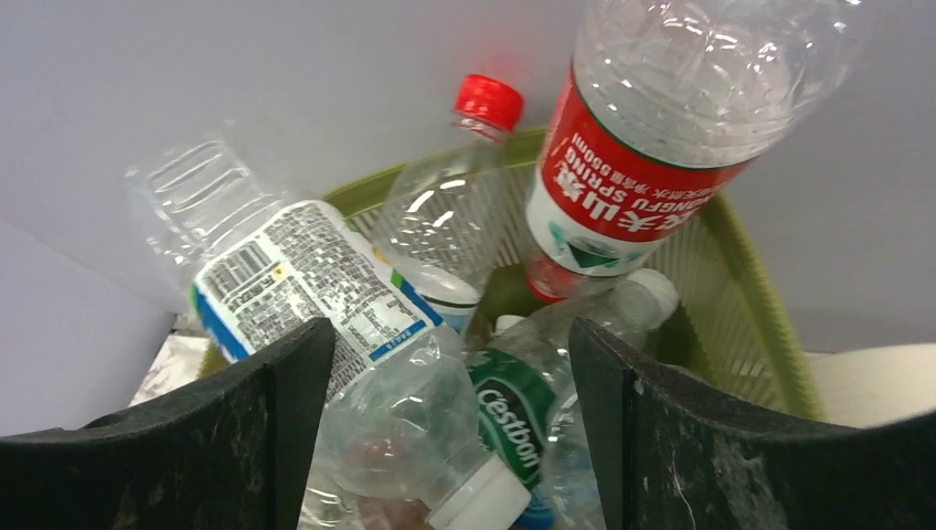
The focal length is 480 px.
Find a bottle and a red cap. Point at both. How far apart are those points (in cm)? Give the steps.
Bottle: at (437, 232), depth ≈ 20.2 cm
Red cap: at (489, 102), depth ≈ 20.7 cm
Gap across the image ≈ 6.1 cm
Depth gap = 20.7 - 20.2 = 0.5 cm
Straight-line distance = √(gap across the image² + depth gap²) = √(6.1² + 0.5²) = 6.1 cm
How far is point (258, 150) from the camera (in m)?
0.329
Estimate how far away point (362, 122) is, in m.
0.279
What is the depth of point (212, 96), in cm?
29.0
